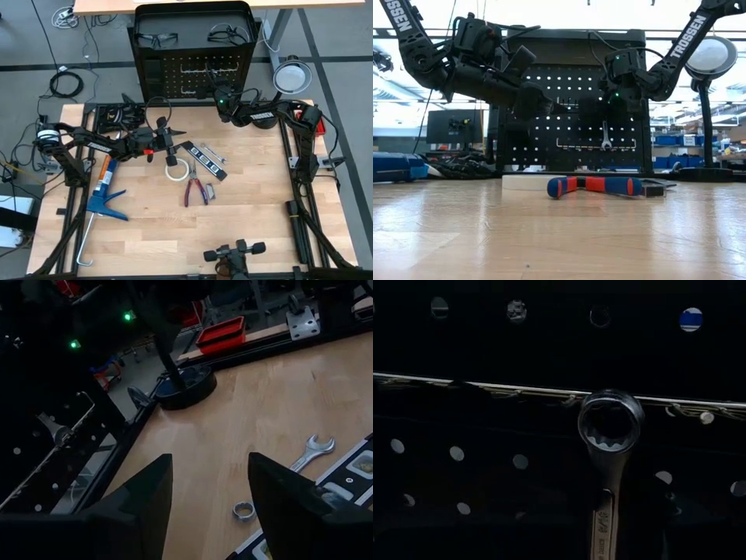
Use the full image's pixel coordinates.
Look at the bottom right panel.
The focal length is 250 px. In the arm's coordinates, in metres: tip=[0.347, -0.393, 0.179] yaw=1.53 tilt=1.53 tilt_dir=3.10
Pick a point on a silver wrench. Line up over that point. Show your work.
Silver wrench: pixel (607, 448)
Going straight down, the gripper lands at: (603, 463)
Gap right in the picture ≈ -0.001 m
Gap up in the picture ≈ -0.010 m, ignoring height (the point only appears above the landing spot because of the viewpoint)
Picture right, in the arm's axes = (cos(yaw), sin(yaw)) = (cos(1.53), sin(1.53)) = (0.041, 0.999)
Picture up, in the arm's axes = (-sin(yaw), cos(yaw)) = (-0.999, 0.041)
Move = gap right · picture right + gap up · picture up = -0.001 · (0.041, 0.999) + (-0.010) · (-0.999, 0.041) = (0.010, -0.001) m
New position = tip + move = (0.347, -0.393) + (0.010, -0.001) = (0.357, -0.394) m
Length of the move = √(0.010² + (-0.001)²) = 0.010 m
Lined up to begin with (within 0.02 m)? 0.010 < 0.02, so yes
